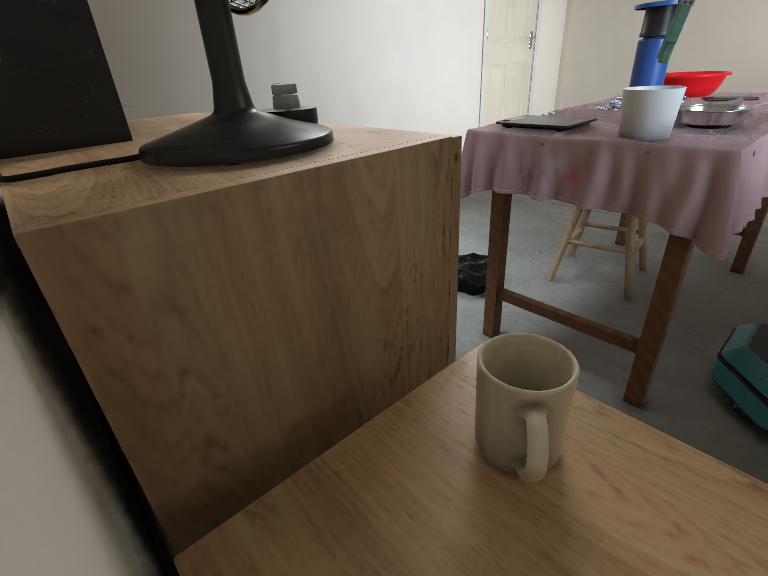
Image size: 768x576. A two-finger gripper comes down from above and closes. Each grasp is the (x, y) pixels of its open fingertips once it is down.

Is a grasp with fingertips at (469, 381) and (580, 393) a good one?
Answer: Yes

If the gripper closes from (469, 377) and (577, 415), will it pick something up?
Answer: Yes

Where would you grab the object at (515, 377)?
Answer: [[468, 387], [582, 406]]

